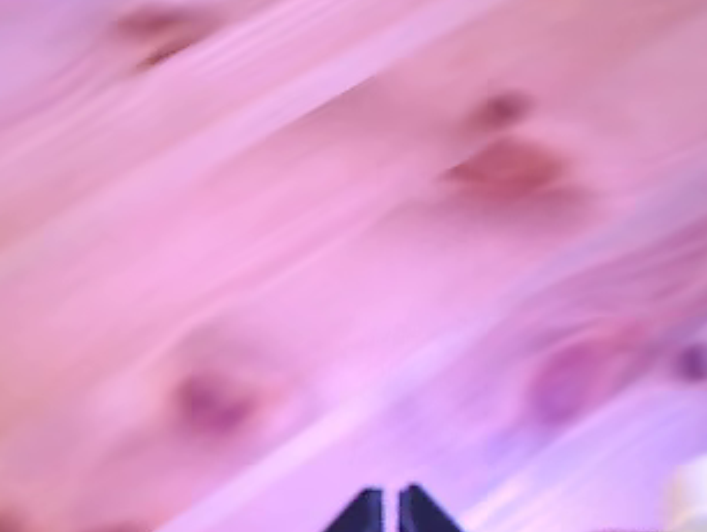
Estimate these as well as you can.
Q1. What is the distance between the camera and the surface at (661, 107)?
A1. 37.8 cm

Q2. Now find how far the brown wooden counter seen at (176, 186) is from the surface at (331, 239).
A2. 5.4 cm

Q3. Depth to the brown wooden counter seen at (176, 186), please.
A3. 34.5 cm

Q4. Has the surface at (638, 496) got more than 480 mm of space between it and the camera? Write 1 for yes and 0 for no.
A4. 0

